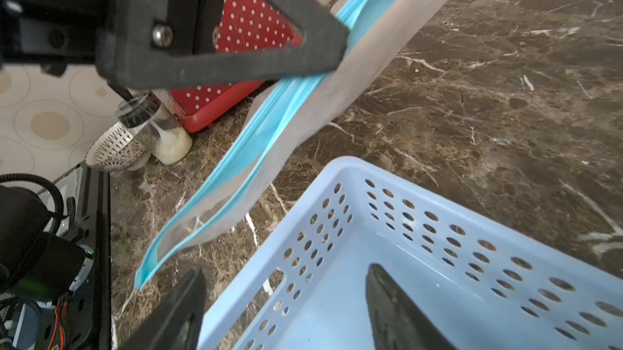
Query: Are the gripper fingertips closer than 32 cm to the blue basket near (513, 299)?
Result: yes
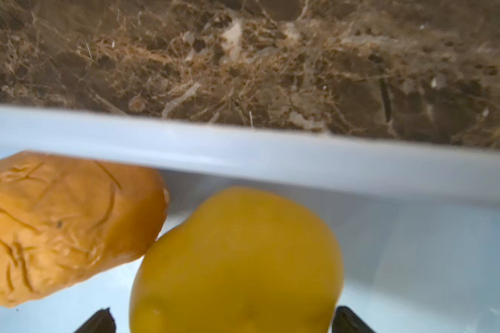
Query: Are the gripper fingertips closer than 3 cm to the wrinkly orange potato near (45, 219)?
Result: no
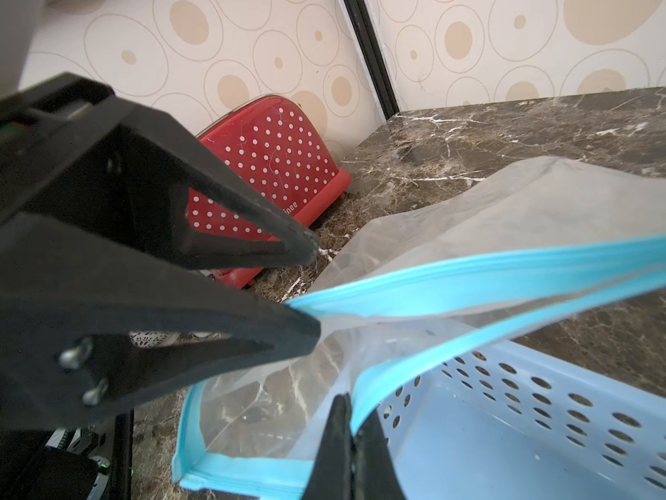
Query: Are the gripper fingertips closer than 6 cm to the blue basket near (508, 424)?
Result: no
